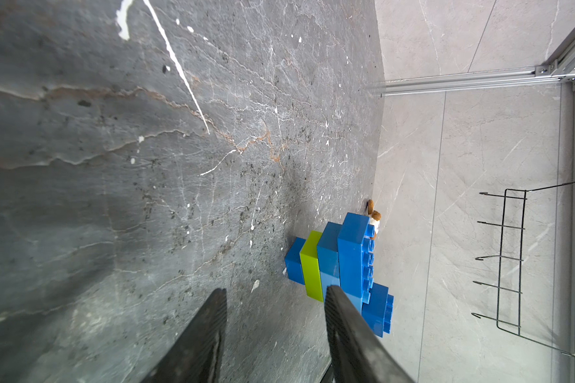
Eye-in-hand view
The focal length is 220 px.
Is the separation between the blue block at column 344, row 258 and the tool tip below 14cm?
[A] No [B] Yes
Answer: B
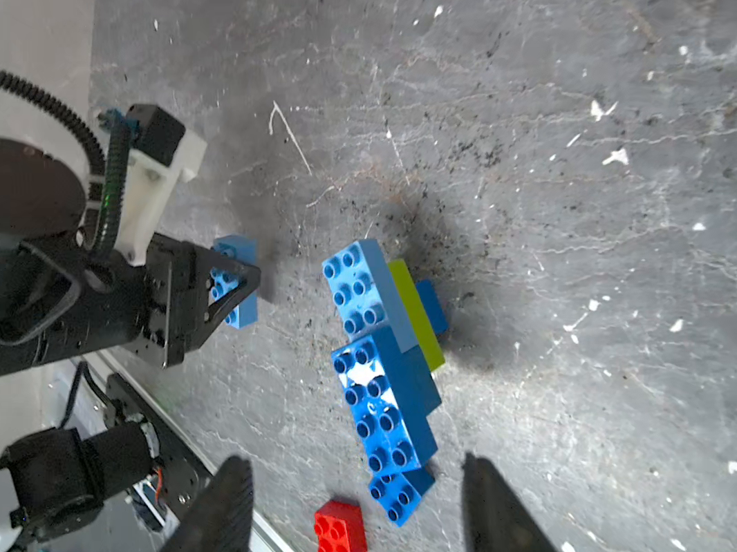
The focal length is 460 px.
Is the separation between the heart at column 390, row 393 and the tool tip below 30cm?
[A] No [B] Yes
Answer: B
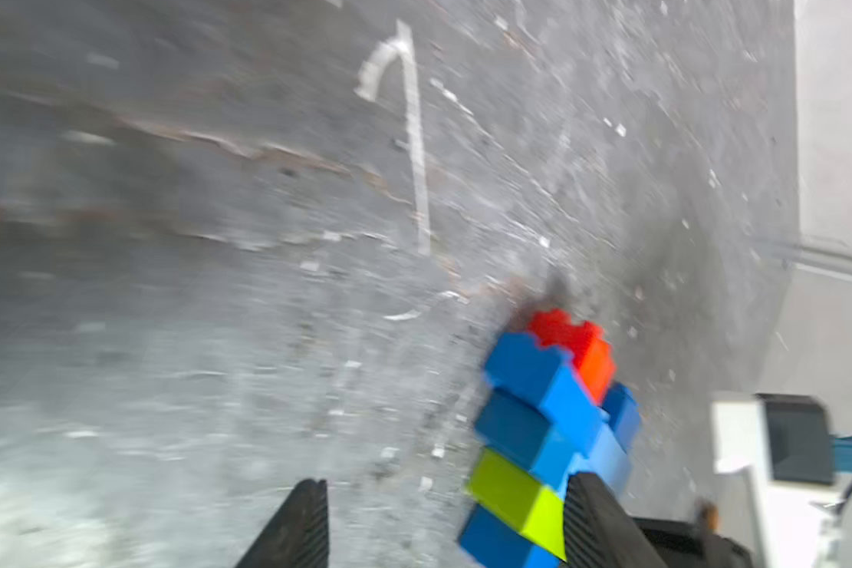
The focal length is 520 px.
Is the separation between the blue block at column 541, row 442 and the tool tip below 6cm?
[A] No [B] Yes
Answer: A
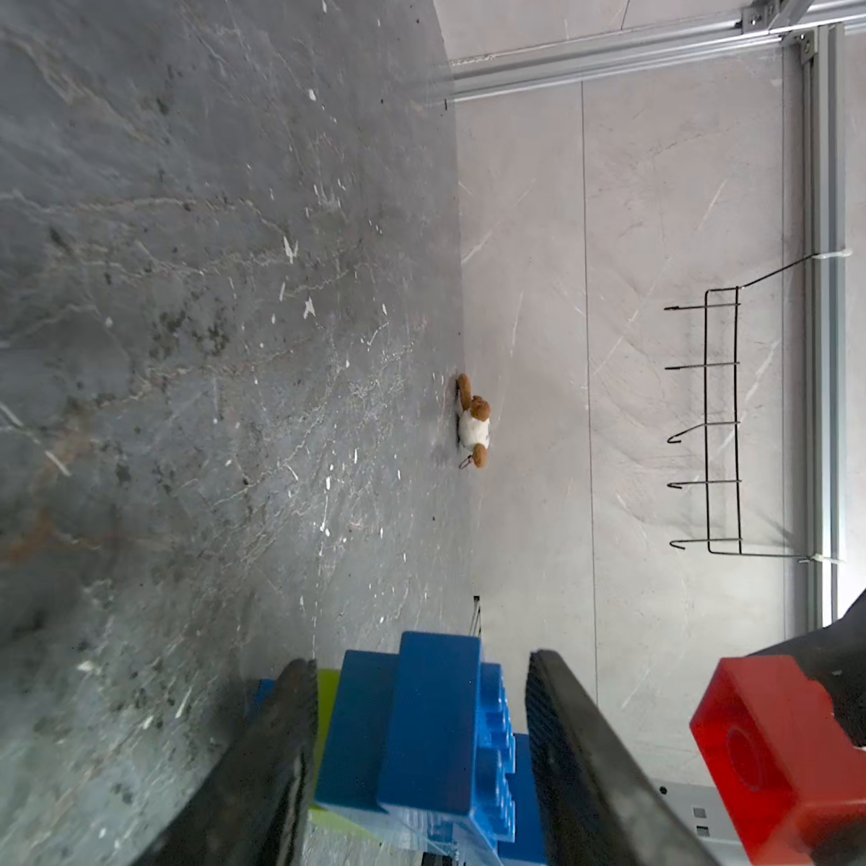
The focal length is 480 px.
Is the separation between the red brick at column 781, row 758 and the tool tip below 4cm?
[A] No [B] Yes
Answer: A
